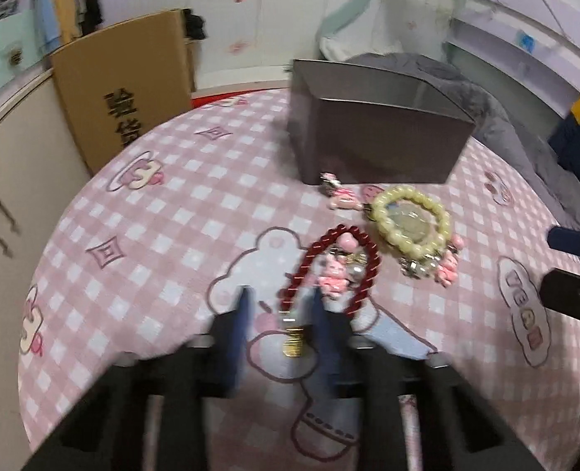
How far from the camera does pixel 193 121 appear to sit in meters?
0.230

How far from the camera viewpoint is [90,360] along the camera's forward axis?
0.092m

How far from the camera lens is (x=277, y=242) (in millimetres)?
151

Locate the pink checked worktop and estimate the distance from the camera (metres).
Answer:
(156, 224), 0.151 metres

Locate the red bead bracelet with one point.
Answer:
[331,269]

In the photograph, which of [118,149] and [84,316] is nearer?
[84,316]

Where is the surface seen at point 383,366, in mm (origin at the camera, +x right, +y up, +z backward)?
(28, -40, -66)

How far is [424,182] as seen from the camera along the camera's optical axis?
198 millimetres

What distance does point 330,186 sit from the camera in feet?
0.568

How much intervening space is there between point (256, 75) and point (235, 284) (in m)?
1.375

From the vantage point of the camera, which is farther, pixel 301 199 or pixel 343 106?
pixel 301 199

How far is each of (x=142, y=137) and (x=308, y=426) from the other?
272 mm

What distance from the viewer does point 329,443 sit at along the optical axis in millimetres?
85

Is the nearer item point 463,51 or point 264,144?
point 264,144

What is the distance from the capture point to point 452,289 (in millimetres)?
138

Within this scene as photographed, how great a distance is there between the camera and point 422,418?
0.056 m

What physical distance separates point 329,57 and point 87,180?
1375mm

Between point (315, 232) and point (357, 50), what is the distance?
5.362ft

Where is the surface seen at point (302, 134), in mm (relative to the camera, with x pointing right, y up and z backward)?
(9, 70, -168)
